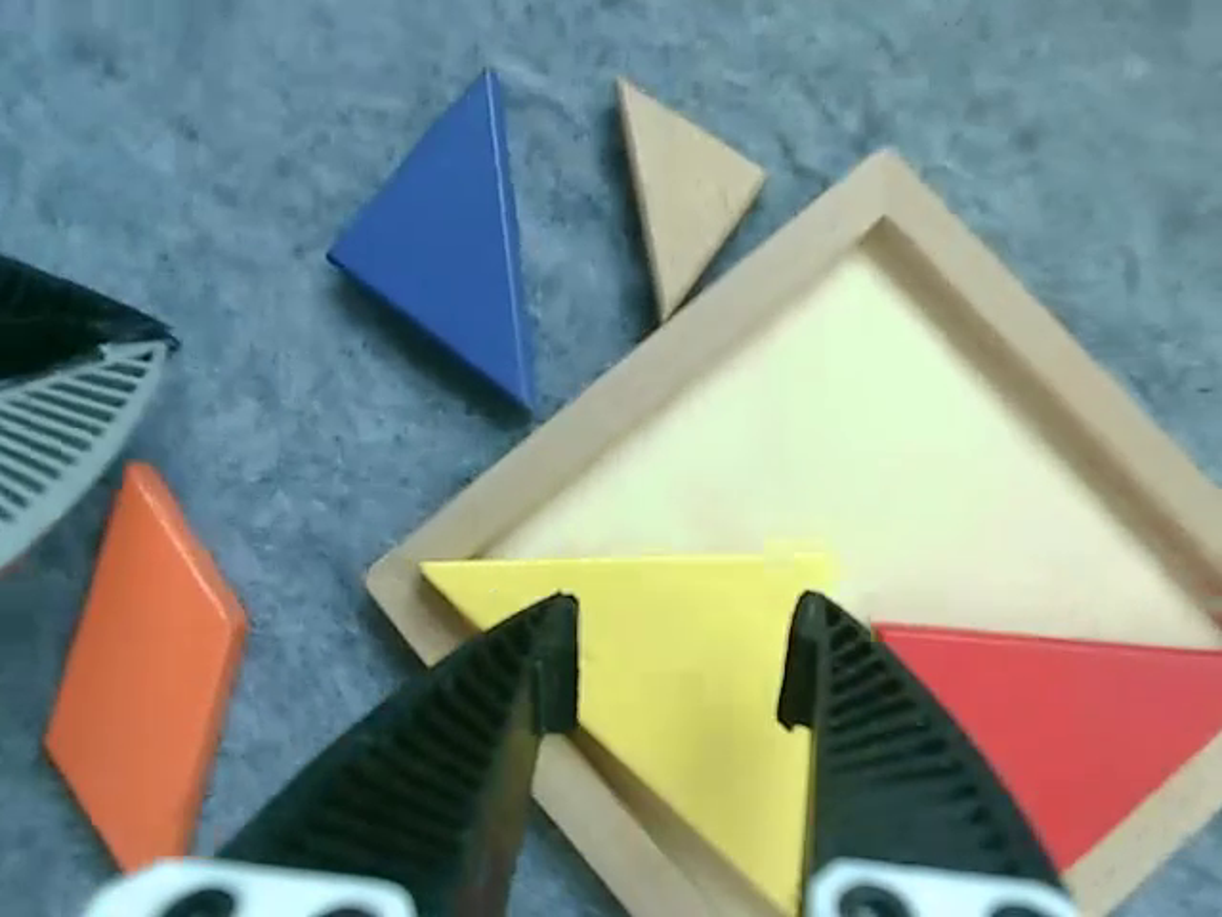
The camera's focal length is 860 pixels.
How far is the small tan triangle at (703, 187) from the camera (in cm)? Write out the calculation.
Actual span ~ 2.3 cm
Edges: (637, 201), (764, 175)
Span in pixels = sqrt((764 - 637)**2 + (201 - 175)**2) = 130 px
Depth = focal length * actual span / span in pixels = 860 * 2.3 / 130 = 15.2 cm
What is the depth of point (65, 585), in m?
0.154
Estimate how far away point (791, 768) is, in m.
0.139
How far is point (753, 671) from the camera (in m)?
0.142
